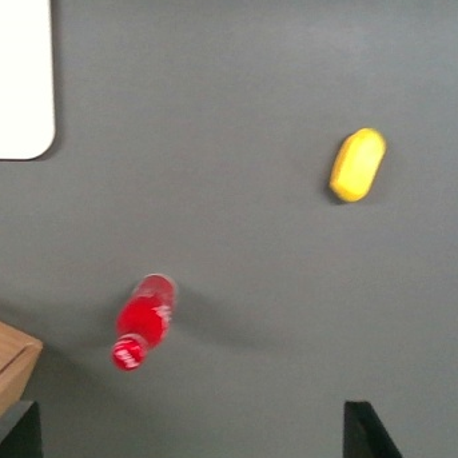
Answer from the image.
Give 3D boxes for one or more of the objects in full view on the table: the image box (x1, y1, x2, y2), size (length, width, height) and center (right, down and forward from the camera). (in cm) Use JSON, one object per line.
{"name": "red bottle", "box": [112, 274, 176, 371], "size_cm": [4.9, 4.0, 18.8], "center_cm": [-8.6, 8.8, 54.2]}
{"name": "yellow object", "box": [330, 128, 386, 202], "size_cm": [8.1, 4.3, 4.8], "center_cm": [14.2, -7.4, 58.9]}

